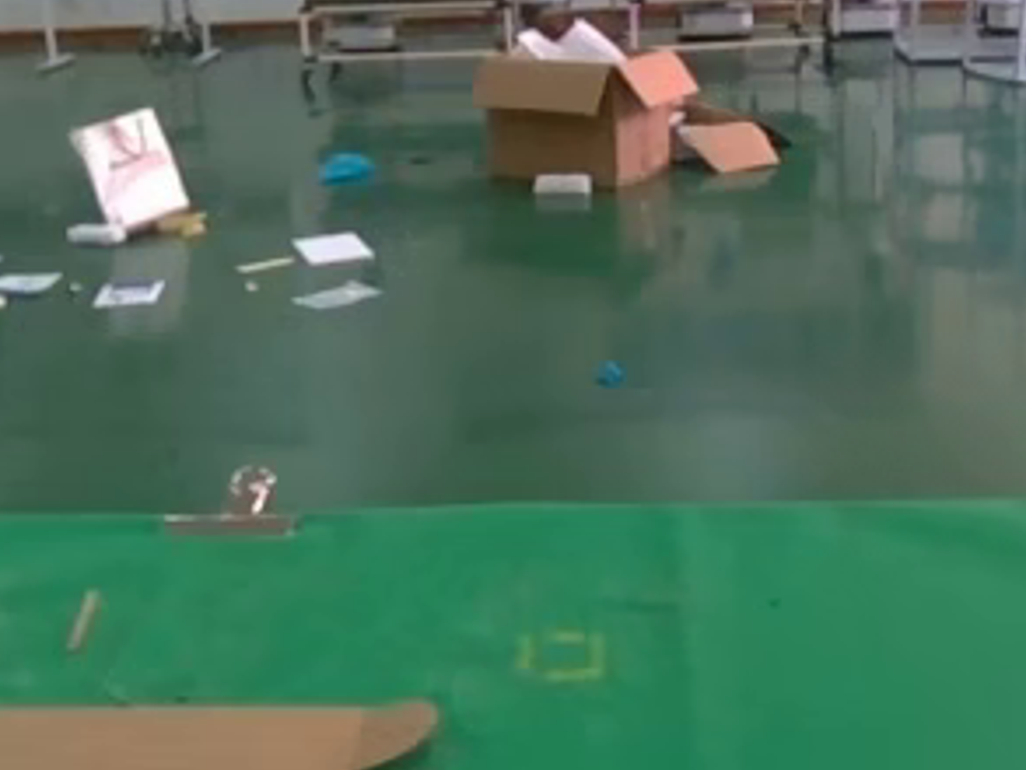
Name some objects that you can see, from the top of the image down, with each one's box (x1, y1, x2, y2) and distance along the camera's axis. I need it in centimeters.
open cardboard box: [476, 49, 697, 189], 430.6 cm
white paper bag: [70, 108, 189, 234], 399.9 cm
white paper sheet: [294, 231, 375, 266], 418.1 cm
metal binder clip: [165, 466, 294, 536], 79.2 cm

